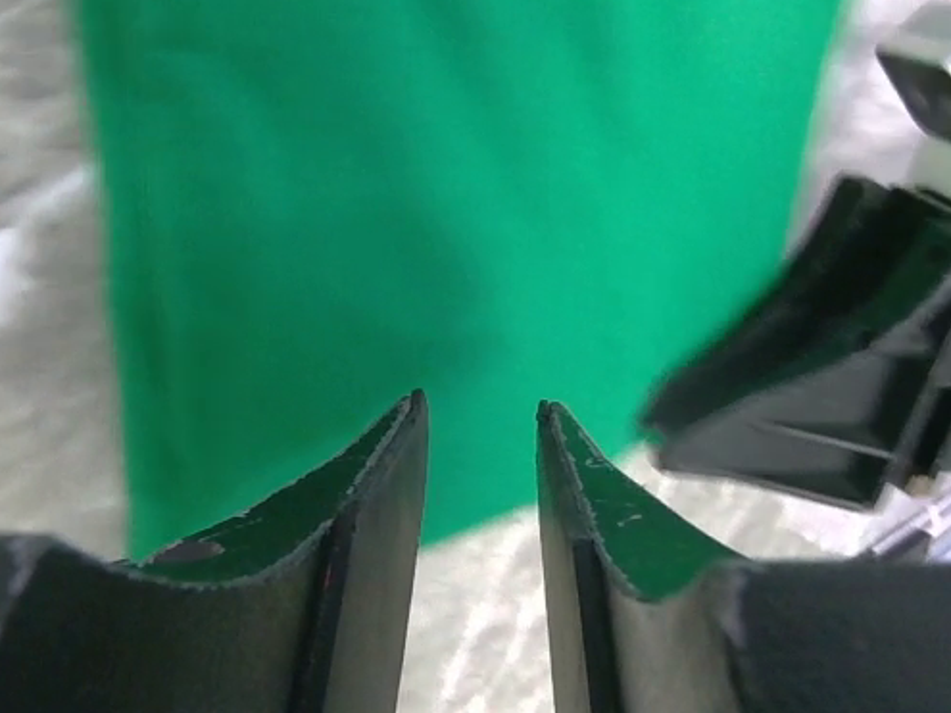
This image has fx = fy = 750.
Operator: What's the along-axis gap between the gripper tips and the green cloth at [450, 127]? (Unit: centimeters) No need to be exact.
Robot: ~8cm.
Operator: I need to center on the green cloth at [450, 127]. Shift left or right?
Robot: Left.
